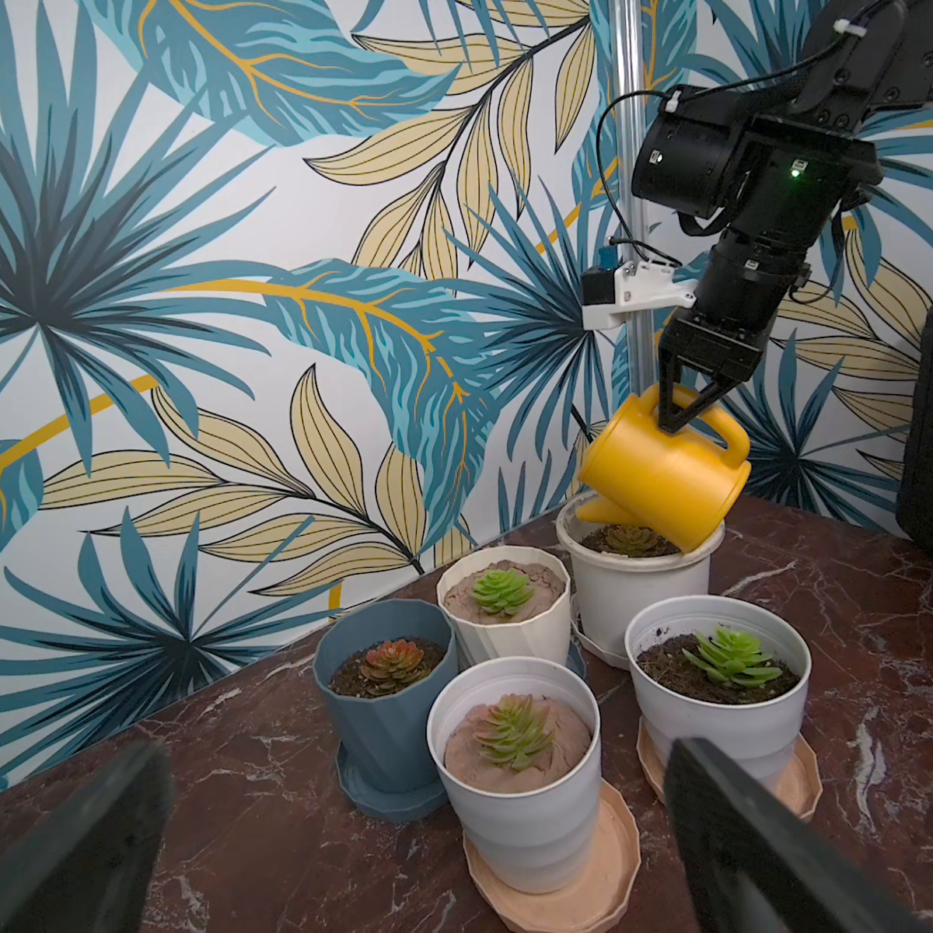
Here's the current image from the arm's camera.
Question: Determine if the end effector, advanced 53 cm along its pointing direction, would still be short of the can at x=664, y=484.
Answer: no

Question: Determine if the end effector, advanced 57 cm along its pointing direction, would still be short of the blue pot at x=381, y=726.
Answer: no

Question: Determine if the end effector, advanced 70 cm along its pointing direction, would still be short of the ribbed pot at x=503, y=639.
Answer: no

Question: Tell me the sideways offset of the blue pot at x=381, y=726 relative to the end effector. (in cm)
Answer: I'd say 2.9 cm to the left.

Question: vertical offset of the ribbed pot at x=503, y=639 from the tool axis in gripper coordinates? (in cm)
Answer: The up/down offset of the ribbed pot at x=503, y=639 from the tool axis, in the gripper's frame, is 26.8 cm down.

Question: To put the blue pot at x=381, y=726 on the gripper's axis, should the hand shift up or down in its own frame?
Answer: In gripper coordinates, the vertical direction toward the blue pot at x=381, y=726 is down.

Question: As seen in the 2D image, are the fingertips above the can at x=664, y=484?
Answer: No.

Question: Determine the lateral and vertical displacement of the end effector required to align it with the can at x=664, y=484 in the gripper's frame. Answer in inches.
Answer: The alignment correction needed for the can at x=664, y=484 in the tool frame is 8.6 in to the right and 5.3 in down.

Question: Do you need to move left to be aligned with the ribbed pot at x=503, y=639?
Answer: no

